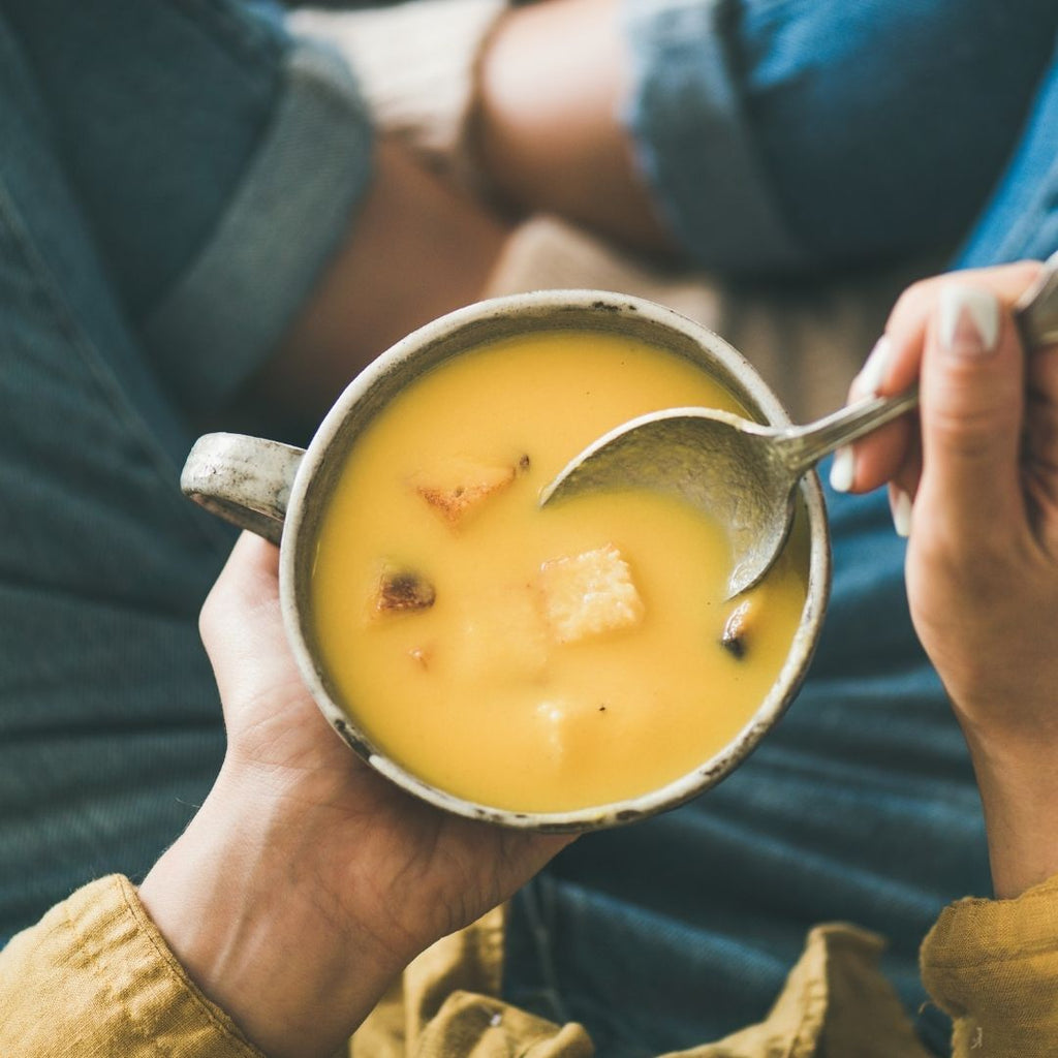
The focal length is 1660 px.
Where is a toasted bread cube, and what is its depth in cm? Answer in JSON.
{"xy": [465, 485], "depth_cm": 37.1}
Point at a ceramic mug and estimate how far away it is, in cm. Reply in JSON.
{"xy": [308, 480], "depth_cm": 36.0}
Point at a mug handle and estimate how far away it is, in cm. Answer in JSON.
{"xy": [243, 480], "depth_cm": 36.0}
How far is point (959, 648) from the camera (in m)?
0.361
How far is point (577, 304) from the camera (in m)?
0.368
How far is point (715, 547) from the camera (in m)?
0.367
